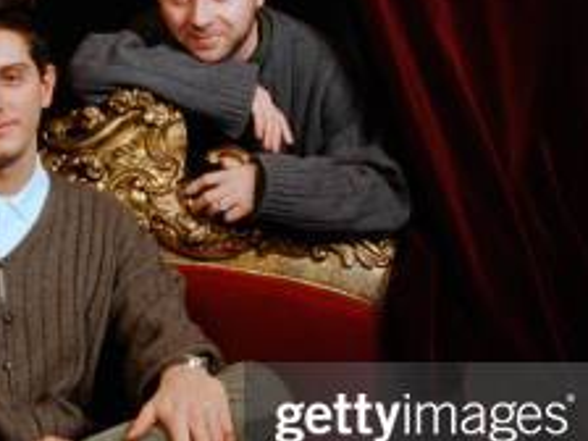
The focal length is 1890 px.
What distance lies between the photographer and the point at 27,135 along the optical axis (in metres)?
2.28

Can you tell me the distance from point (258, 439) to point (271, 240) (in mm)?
508

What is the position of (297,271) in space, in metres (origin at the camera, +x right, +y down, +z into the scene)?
(0.01, 0.08, 2.80)

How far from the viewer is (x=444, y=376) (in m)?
2.76

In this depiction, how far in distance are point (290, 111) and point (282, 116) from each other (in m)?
0.03

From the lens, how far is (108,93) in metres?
2.76

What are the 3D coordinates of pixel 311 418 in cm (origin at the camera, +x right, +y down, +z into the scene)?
(2, 27, 261)

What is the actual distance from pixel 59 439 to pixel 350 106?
907mm

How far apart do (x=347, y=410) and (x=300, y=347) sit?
144mm

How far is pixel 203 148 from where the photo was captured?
9.39 feet

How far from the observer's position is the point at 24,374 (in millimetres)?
2282

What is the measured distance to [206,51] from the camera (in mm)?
2791

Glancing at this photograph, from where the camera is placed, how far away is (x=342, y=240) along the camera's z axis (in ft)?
9.24

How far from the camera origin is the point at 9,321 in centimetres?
228

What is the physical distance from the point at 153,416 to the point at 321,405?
0.58m

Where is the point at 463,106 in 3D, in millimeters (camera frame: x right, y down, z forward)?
(240, -162, 2742)

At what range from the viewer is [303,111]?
2837 mm

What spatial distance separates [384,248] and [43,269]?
684mm
